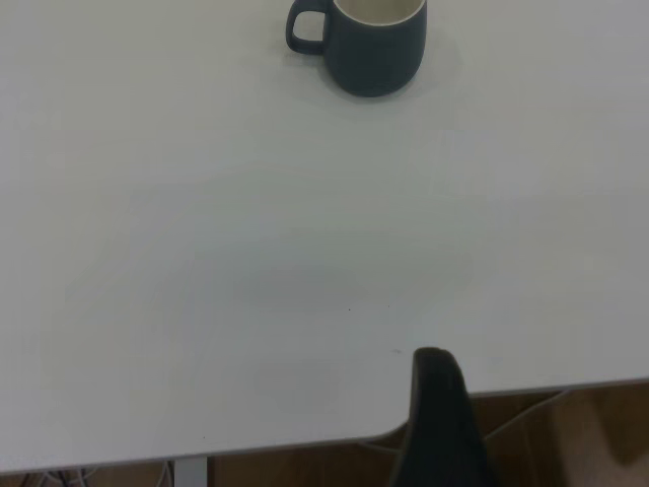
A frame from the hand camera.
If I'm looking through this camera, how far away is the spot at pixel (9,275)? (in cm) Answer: 50
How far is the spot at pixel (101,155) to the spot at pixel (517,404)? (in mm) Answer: 963
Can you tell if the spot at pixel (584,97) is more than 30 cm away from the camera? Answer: Yes.
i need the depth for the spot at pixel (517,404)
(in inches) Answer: 48
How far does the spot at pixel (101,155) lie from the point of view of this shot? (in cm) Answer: 55
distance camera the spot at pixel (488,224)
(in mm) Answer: 527
